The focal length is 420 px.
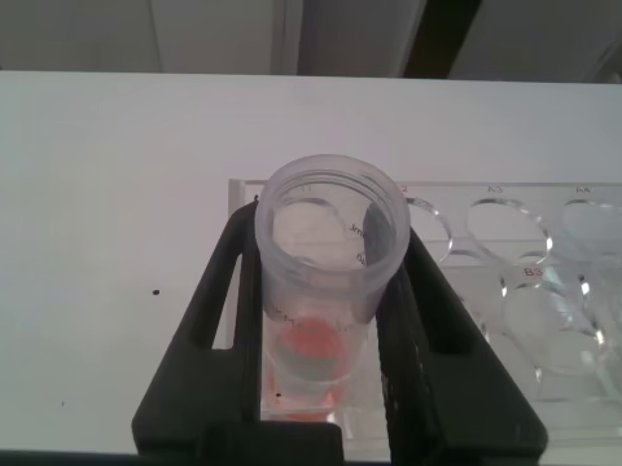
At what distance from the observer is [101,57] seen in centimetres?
100.0

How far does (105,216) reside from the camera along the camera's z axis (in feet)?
0.700

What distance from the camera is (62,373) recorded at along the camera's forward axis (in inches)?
6.51

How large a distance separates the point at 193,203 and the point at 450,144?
17.1cm

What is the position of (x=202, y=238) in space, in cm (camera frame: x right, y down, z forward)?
(-5.6, 0.3, 21.5)

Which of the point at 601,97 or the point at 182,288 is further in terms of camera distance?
the point at 601,97

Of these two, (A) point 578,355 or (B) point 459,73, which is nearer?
(A) point 578,355

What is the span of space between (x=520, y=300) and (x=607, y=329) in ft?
0.127

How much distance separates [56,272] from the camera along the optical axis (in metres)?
0.191

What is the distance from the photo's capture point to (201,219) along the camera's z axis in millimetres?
221

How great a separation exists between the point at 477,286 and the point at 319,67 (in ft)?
3.131

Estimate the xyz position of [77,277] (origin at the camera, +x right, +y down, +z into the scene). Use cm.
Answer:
(-11.1, 2.1, 19.1)

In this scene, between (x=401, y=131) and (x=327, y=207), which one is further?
(x=401, y=131)

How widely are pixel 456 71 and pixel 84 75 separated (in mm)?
1302

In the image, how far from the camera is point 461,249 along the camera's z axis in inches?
8.41

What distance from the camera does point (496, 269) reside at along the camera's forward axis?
0.207m

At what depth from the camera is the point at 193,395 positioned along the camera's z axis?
0.068 meters

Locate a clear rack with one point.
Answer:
(570, 285)
